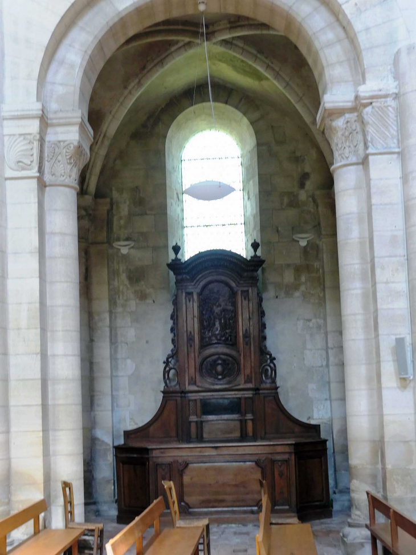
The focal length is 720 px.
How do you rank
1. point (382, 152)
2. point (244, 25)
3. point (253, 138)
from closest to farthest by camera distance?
point (382, 152), point (244, 25), point (253, 138)

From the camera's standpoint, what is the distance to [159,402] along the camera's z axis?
12570mm

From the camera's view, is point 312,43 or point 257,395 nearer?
point 312,43

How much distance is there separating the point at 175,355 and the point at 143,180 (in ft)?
11.2

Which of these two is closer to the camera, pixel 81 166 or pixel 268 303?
pixel 81 166

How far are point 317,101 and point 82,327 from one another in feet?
17.8

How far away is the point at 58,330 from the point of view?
816 centimetres

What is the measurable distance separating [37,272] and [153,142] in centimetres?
604

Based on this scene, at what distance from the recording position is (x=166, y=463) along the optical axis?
10688 millimetres

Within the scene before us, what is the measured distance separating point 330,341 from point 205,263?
2595 mm

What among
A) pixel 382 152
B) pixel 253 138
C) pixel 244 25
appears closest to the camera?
pixel 382 152

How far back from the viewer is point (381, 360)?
7629 mm

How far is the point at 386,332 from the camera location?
7668mm

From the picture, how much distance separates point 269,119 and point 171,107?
6.05ft

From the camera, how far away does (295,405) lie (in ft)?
40.8

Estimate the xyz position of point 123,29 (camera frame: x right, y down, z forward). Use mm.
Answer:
(-1045, -3054, 8922)

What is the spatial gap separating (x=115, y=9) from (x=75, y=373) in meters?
4.32

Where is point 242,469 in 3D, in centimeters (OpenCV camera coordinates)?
(50, 281, 1055)

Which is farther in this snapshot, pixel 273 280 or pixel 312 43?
pixel 273 280

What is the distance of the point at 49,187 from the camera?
330 inches

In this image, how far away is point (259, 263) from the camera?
466 inches

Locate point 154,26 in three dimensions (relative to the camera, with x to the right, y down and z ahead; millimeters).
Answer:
(-811, -3818, 11000)

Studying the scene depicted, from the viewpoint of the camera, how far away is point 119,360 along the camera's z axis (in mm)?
12711
